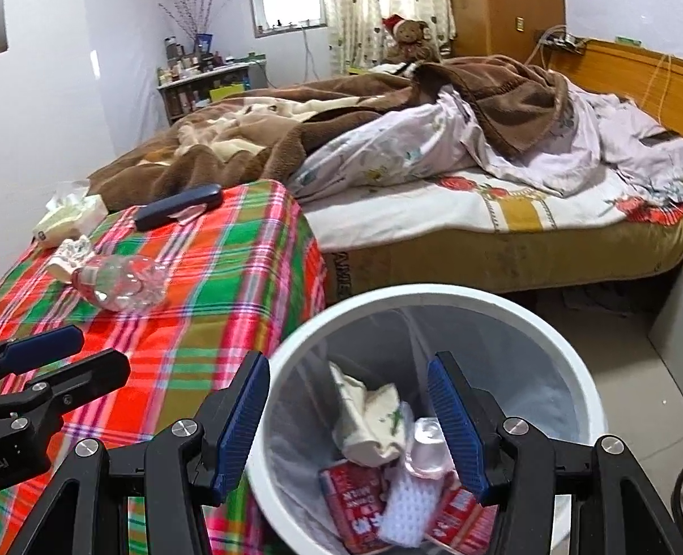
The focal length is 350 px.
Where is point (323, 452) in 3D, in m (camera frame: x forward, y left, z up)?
(0.278, 0.016, -0.153)

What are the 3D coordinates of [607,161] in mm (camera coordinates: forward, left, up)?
(775, -795, 344)

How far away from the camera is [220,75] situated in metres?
2.147

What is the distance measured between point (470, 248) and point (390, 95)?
0.565 meters

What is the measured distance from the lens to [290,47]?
2249mm

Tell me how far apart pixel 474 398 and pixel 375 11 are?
2.778 meters

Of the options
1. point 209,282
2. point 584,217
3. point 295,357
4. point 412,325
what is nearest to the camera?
point 295,357

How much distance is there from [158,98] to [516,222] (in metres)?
2.477

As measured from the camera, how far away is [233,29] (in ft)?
6.960

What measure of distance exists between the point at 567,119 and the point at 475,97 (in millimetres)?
301

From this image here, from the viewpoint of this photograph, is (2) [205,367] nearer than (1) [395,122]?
Yes

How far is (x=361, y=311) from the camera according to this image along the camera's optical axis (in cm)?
28.9

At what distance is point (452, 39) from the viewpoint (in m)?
2.043

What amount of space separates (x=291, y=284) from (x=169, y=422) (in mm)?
214

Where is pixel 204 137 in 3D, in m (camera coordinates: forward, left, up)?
(0.945, 0.418, 0.426)

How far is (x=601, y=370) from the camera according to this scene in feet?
2.313

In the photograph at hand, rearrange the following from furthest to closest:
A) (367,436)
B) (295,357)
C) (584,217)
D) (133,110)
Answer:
1. (133,110)
2. (584,217)
3. (295,357)
4. (367,436)

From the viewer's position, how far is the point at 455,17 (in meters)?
1.895

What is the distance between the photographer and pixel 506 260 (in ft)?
2.058

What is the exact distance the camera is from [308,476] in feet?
0.794

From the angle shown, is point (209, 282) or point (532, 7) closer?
point (209, 282)

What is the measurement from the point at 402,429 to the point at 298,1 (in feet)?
9.557

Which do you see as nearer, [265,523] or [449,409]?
[449,409]
